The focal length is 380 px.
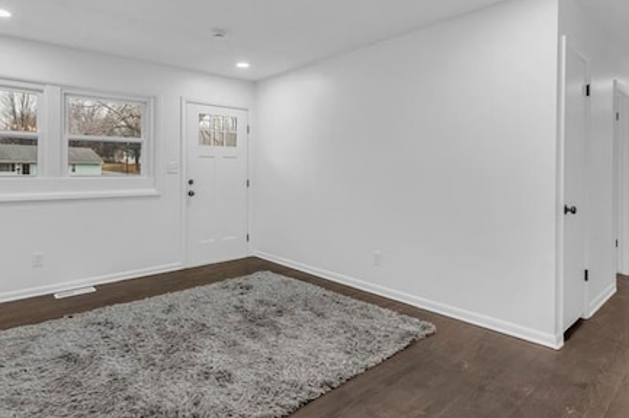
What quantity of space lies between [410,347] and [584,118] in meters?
2.23

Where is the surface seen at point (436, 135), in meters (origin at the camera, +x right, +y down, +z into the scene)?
(1.03, -0.64, 3.31)

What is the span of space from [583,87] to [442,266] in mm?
1759

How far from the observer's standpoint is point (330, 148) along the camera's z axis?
4.23m

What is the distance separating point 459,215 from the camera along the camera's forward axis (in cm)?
323

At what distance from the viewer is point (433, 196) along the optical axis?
3.38 m

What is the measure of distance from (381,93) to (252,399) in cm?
282

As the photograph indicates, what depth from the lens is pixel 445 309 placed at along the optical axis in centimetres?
338

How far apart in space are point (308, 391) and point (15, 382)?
164 centimetres

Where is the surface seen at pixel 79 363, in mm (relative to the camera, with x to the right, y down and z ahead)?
(-1457, 942, 2357)

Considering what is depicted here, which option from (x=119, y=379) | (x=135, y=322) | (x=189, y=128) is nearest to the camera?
(x=119, y=379)

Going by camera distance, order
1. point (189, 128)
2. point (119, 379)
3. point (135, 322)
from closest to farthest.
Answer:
point (119, 379) → point (135, 322) → point (189, 128)

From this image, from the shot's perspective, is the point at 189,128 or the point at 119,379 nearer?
the point at 119,379

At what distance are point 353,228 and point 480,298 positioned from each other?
135 centimetres

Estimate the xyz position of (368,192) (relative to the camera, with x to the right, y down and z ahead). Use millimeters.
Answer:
(525, -187, 3890)

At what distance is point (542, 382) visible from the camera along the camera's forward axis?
7.95 ft

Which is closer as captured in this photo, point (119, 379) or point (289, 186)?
point (119, 379)

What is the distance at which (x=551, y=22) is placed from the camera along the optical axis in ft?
8.49

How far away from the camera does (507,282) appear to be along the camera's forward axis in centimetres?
302

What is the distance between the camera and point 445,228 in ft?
10.9

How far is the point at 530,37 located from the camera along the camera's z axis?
106 inches

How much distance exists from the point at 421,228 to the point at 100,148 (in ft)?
11.2

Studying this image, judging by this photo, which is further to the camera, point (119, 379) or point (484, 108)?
point (484, 108)
